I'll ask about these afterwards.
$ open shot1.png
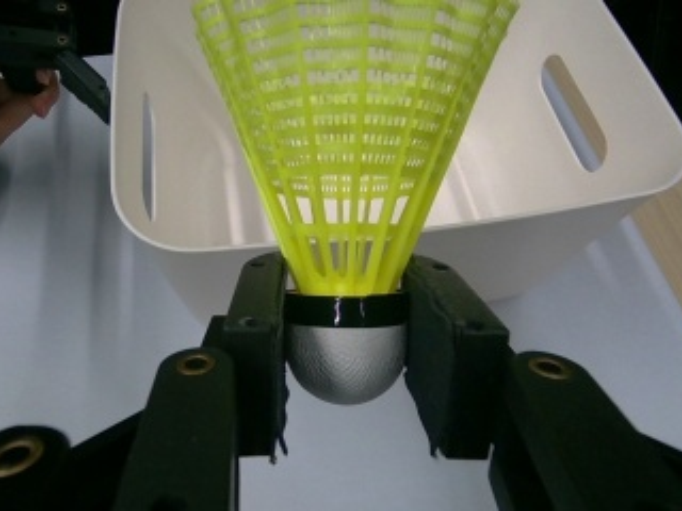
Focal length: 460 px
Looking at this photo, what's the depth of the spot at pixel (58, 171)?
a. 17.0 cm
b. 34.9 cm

b. 34.9 cm

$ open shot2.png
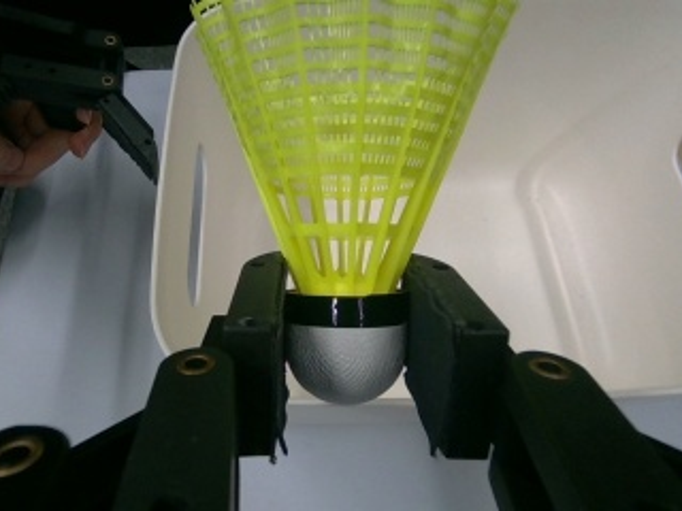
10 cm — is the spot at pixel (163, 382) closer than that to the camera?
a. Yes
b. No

a. Yes

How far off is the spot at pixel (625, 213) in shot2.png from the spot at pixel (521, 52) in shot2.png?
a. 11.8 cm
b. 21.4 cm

a. 11.8 cm

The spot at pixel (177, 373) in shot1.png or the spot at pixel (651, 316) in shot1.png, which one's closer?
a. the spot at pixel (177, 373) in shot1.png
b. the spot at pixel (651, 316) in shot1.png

a. the spot at pixel (177, 373) in shot1.png

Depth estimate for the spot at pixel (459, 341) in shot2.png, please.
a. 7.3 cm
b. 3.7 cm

a. 7.3 cm

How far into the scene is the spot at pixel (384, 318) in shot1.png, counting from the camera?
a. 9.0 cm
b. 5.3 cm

a. 9.0 cm

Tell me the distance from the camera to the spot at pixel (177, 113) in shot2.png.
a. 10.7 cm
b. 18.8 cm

b. 18.8 cm

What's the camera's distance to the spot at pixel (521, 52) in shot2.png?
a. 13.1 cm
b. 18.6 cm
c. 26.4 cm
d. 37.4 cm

c. 26.4 cm

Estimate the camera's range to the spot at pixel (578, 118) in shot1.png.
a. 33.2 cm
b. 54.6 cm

a. 33.2 cm

